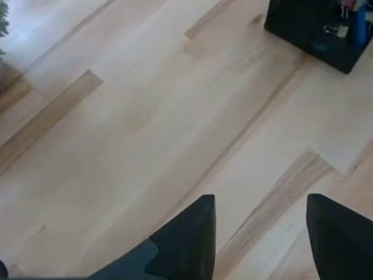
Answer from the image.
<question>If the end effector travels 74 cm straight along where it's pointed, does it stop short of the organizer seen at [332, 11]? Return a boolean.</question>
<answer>false</answer>
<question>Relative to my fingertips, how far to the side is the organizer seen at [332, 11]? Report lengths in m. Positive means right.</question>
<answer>0.099</answer>
